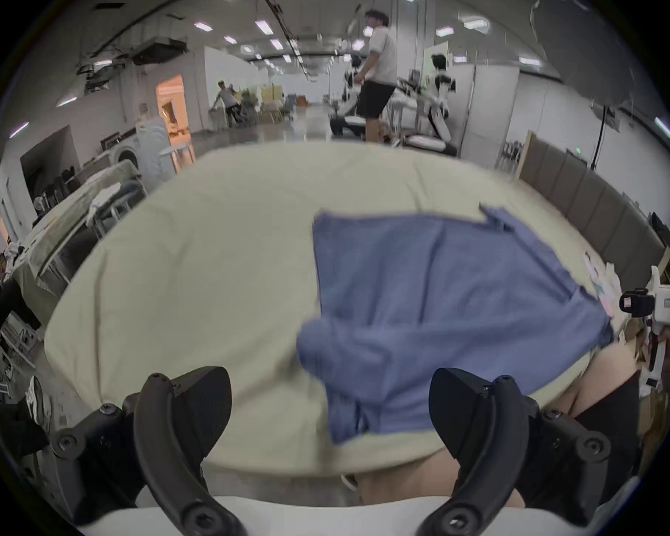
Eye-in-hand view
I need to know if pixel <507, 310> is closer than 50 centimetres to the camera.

yes

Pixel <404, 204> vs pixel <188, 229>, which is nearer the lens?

pixel <188, 229>

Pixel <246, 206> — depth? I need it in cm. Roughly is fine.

40

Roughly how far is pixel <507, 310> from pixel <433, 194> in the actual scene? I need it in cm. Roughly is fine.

37

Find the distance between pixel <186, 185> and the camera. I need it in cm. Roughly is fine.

53

